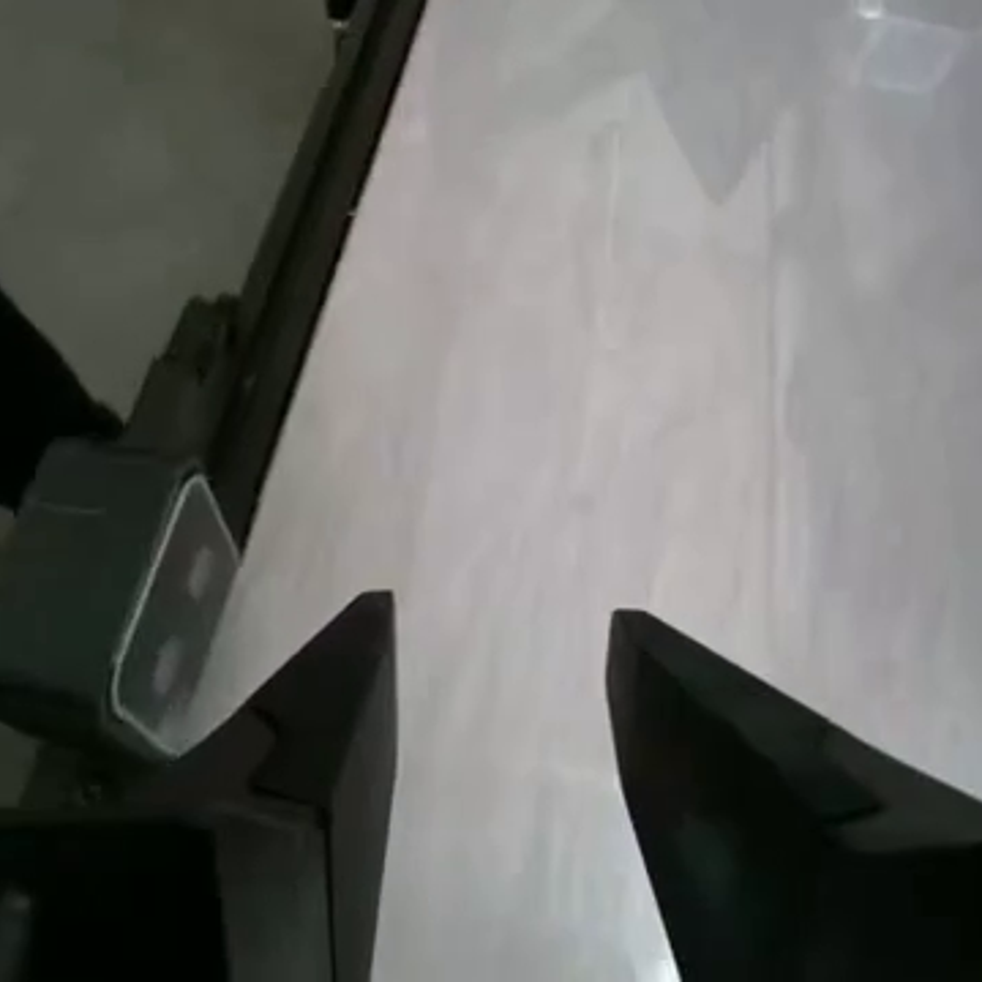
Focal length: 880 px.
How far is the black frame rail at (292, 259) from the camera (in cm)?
23.4
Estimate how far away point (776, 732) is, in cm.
7.1
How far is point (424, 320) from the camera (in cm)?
23.1
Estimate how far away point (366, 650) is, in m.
0.087
